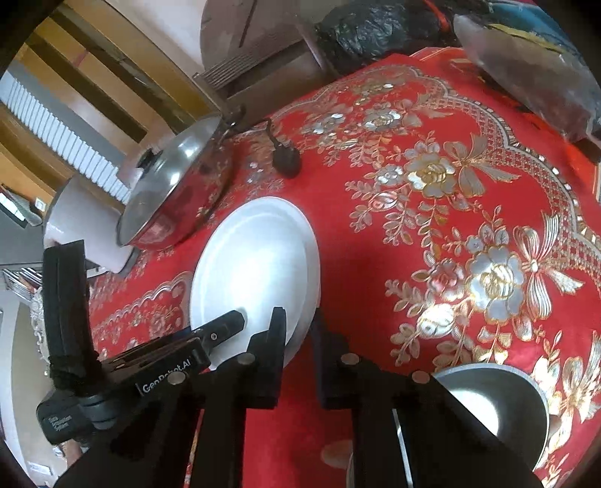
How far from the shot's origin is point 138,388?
73 millimetres

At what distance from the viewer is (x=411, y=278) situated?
0.145m

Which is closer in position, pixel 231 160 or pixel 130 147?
pixel 231 160

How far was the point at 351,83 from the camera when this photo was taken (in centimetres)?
30.4

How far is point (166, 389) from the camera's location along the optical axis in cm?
6.0

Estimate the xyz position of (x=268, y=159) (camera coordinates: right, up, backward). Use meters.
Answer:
(-0.040, 0.131, -0.300)

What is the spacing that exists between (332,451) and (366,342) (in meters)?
0.083

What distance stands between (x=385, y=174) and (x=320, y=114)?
17.5 cm

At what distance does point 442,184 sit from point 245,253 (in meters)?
0.176

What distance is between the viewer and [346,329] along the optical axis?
0.500ft

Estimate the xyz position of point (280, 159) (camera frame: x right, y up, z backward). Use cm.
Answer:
(-2.0, 10.7, -24.5)

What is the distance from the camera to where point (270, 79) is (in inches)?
22.61

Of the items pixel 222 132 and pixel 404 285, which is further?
pixel 222 132

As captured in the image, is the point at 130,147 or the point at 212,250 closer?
the point at 212,250

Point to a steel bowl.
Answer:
(500,405)

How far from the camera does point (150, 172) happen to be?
36.7 centimetres

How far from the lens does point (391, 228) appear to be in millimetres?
168

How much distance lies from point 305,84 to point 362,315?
28.65 inches
